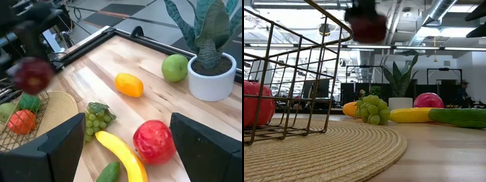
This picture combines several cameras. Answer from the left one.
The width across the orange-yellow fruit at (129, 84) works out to 6 cm.
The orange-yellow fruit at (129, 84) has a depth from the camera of 45 cm.
